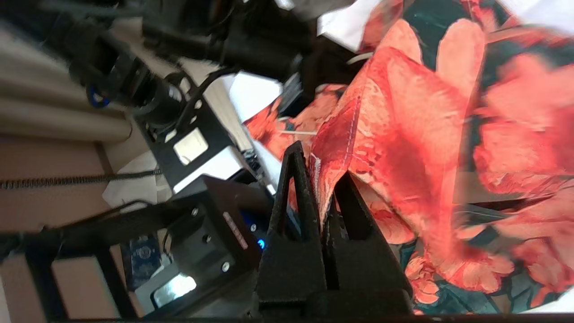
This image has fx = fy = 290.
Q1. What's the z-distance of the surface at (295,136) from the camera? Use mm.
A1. Approximately 472 millimeters

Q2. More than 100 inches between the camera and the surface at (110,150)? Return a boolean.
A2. False

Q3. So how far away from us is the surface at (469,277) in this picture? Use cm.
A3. Approximately 36.3 centimeters

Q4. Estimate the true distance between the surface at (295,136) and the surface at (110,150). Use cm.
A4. Approximately 160.1 centimeters

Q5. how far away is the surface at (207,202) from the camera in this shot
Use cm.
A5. Approximately 27.9 centimeters

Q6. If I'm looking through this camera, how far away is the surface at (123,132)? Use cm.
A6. Approximately 164.2 centimeters

